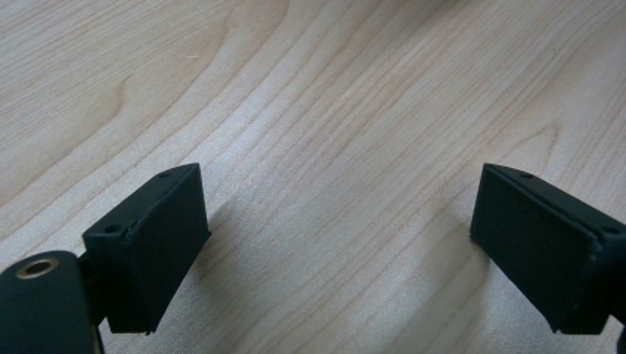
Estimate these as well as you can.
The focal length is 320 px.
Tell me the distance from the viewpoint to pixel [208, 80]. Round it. 5 in
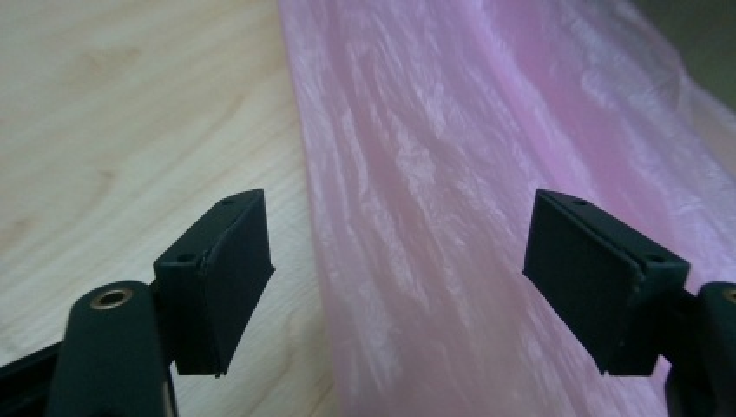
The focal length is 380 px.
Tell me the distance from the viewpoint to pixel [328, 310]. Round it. 6 in
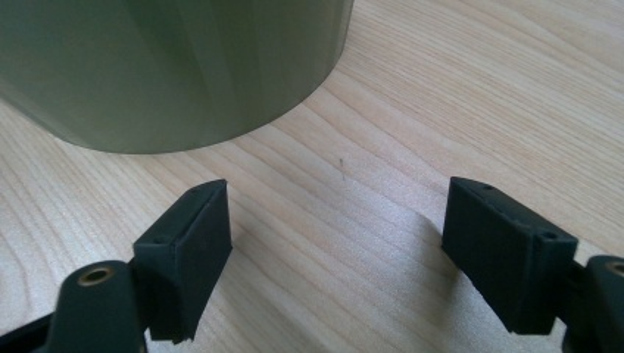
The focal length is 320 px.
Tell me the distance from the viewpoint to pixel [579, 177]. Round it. 5 in
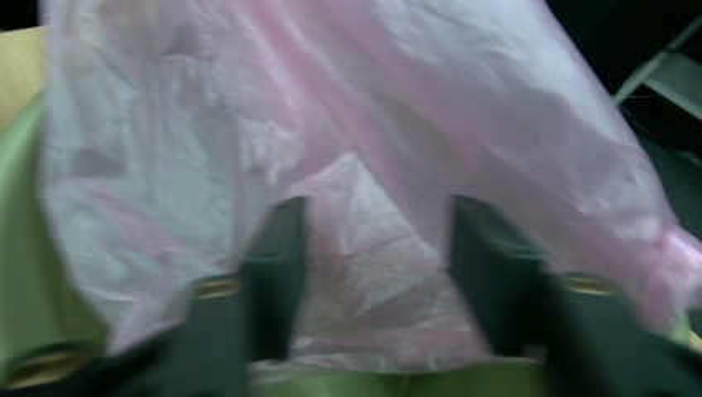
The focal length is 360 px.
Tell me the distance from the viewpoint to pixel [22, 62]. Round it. 15 in
